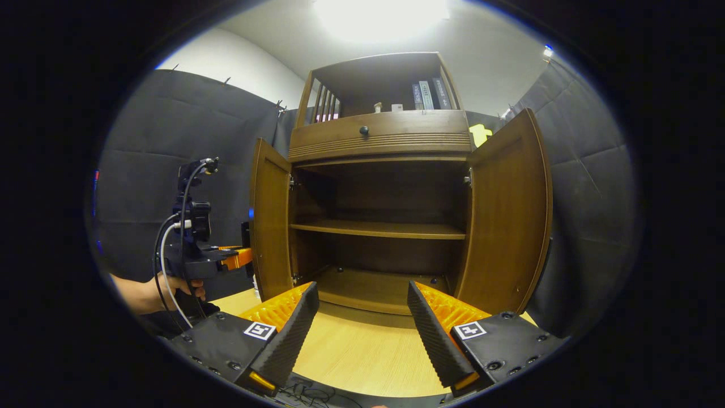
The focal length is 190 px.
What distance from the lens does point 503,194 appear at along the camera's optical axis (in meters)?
0.235

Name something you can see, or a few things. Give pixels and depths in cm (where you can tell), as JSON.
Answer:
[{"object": "wooden shoe cabinet", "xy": [385, 141], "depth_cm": 46.3}, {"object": "round knob", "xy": [364, 130], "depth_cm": 46.7}, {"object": "light wooden table", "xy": [350, 351]}]

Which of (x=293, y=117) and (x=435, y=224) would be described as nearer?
(x=435, y=224)

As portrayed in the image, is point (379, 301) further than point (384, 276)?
No

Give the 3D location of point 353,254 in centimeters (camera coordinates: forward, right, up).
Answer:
(87.0, -5.5, -25.8)

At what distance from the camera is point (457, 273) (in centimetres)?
47.2

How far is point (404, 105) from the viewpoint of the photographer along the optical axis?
0.747m

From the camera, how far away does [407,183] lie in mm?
773

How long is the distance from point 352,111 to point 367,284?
3.262 ft

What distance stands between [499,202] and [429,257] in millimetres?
586

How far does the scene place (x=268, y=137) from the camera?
3.720ft

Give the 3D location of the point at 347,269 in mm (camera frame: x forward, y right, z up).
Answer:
(852, -83, -341)

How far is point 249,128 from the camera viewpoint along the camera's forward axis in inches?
38.44

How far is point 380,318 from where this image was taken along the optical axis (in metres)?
0.558

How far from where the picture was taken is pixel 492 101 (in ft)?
3.606

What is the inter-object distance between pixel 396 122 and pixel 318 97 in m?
0.525

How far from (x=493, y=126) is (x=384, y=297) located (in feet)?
5.215

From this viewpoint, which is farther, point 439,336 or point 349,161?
point 349,161
